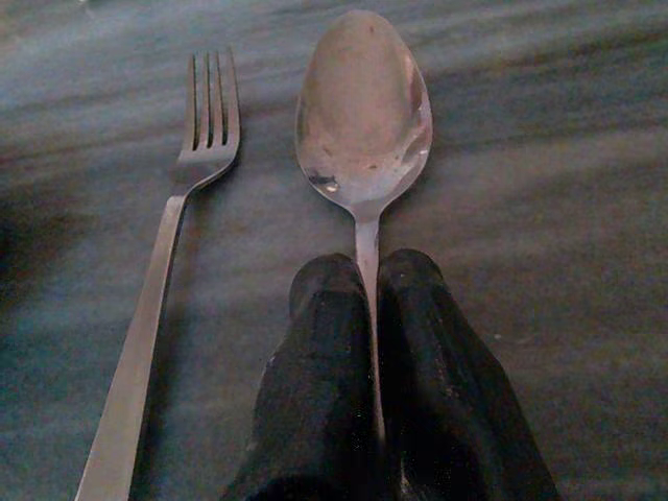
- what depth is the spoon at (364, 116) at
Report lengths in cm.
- Roughly 12 centimetres.
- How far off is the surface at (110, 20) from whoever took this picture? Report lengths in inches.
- Roughly 9 inches.
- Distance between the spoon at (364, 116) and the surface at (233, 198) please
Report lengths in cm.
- Roughly 5 centimetres.
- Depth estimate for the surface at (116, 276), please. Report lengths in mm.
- Roughly 116 millimetres.
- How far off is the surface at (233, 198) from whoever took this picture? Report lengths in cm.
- Roughly 12 centimetres.
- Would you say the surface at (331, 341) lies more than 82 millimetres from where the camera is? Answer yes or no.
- No.
